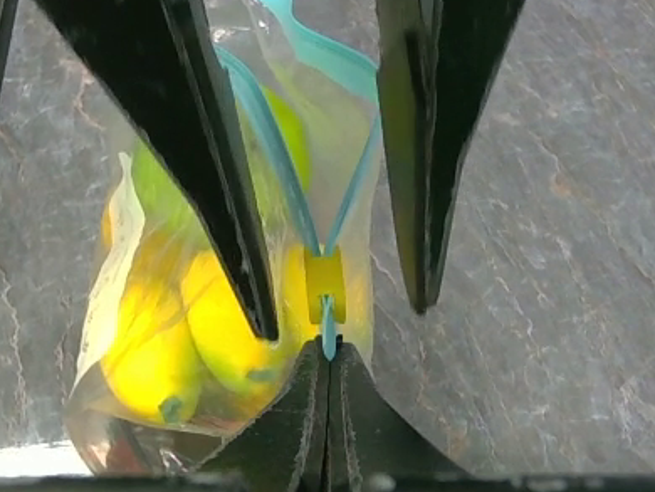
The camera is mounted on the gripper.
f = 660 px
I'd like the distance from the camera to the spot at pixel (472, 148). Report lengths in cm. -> 54.2 centimetres.
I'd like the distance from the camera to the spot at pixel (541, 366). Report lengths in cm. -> 44.5 centimetres.
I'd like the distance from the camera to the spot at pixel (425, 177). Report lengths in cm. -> 12.1 centimetres.
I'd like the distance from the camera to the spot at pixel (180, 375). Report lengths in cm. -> 21.6 centimetres.
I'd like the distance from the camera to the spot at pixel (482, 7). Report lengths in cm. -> 9.8 centimetres.
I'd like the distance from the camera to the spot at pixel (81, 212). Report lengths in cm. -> 46.4 centimetres.
